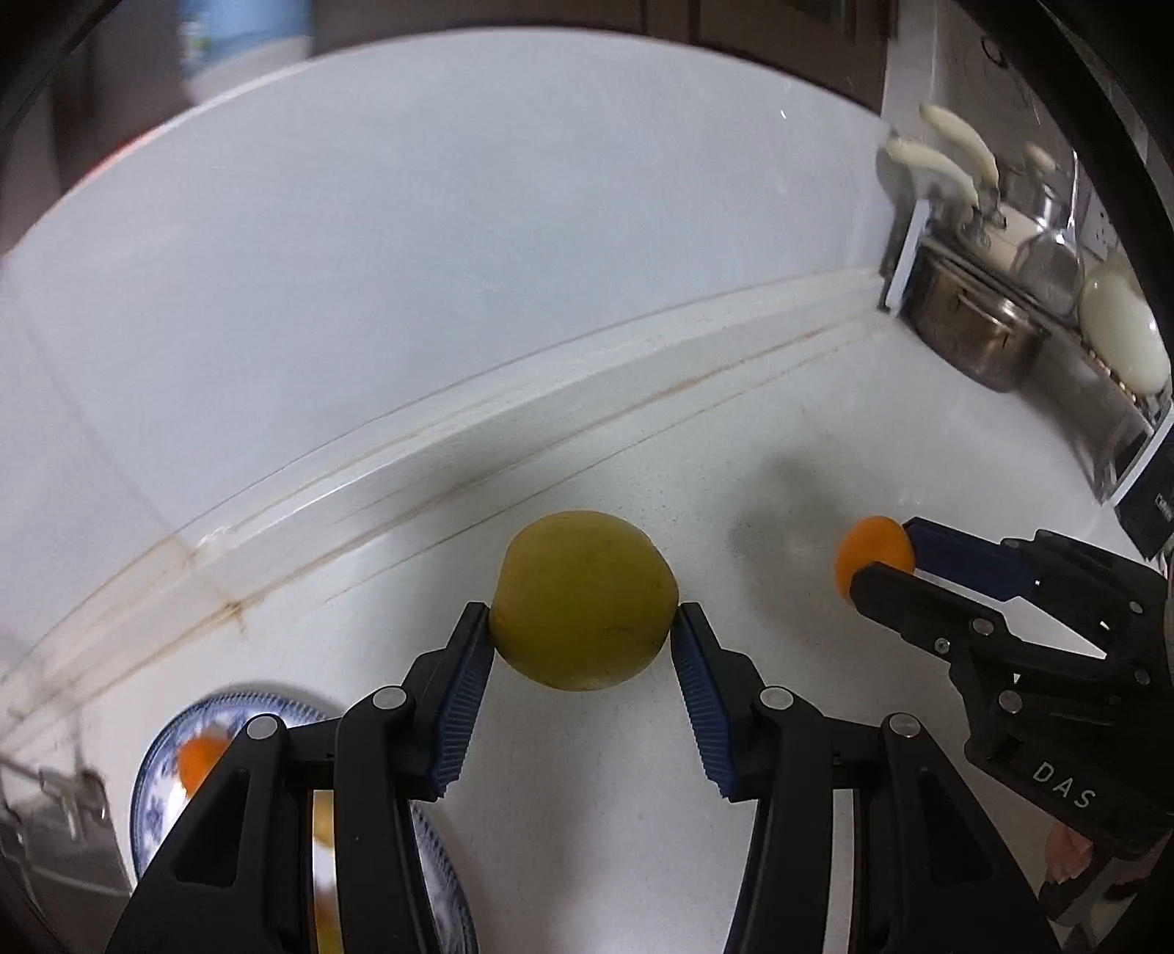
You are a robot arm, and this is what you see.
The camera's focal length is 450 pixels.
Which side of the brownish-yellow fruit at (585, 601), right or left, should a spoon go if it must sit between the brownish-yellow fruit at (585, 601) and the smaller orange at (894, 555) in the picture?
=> right
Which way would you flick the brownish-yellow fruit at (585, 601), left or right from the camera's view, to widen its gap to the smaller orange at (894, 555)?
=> left
